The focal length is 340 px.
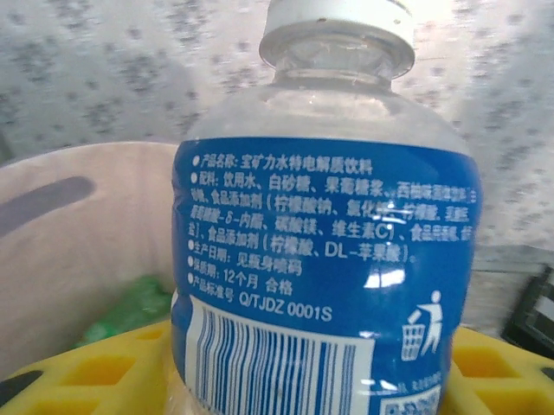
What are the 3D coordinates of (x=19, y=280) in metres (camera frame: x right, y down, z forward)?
(-0.225, 0.062, 0.289)

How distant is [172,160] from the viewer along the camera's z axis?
0.974 feet

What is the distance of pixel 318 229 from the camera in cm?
5.9

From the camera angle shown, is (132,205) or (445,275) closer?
(445,275)

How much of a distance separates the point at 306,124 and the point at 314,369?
44 millimetres

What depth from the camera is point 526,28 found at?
37.3 centimetres

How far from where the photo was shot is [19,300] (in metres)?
0.295

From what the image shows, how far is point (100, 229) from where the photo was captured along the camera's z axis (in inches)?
12.99

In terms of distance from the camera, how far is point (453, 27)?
1.209ft

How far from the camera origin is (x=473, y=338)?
73mm

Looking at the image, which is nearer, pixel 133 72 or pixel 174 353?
pixel 174 353

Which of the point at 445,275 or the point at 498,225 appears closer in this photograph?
the point at 445,275

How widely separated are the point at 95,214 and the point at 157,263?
0.325 ft

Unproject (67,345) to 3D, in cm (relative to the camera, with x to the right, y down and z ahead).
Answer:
(-22.7, 14.6, 35.6)

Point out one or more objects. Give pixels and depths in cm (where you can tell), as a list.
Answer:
- clear plastic bottle [325,225]
- green bottle [130,307]: 37.9 cm
- bin [78,225]: 31.1 cm

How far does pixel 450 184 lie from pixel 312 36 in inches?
1.79

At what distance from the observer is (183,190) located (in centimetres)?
7.2

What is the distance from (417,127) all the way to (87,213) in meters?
0.320
